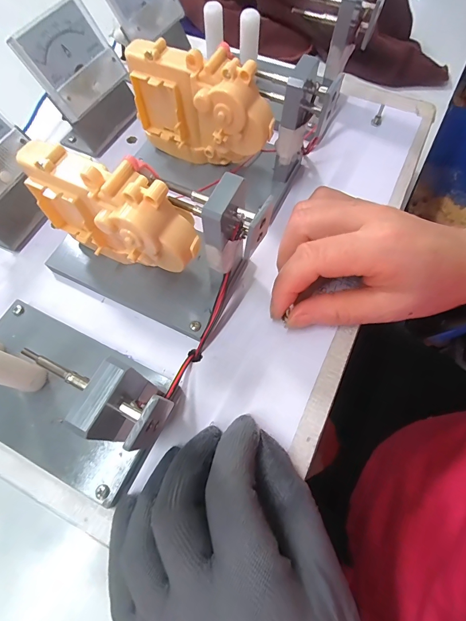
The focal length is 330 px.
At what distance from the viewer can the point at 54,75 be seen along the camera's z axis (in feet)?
0.75

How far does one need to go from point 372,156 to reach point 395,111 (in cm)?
6.5

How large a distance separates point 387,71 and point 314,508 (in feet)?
1.54

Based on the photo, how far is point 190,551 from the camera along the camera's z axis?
135 mm

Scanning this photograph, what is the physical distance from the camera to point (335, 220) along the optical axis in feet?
0.61

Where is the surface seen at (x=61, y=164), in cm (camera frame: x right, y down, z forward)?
(-8.6, -7.4, 16.4)

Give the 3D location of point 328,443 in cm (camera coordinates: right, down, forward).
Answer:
(15.6, 21.9, 54.7)

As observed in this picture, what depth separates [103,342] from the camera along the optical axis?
20.7 centimetres

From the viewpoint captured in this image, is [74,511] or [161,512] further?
[74,511]

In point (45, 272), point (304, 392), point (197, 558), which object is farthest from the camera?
point (45, 272)

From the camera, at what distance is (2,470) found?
0.588ft

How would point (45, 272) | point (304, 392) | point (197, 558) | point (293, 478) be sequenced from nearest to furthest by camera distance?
point (197, 558) → point (293, 478) → point (304, 392) → point (45, 272)

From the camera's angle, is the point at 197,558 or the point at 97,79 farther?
the point at 97,79

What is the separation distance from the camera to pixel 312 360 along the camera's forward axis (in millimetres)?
202

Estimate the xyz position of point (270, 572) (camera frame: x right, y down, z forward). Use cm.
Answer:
(1.4, 10.0, 12.8)

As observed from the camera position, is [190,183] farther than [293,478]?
Yes

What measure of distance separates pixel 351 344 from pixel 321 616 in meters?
0.13

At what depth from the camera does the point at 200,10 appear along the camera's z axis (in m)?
0.45

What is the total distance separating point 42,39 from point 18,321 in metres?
0.19

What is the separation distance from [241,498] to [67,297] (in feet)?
0.54

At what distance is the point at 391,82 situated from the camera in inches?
15.78

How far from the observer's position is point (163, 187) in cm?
15.2

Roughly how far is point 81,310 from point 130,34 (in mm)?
232
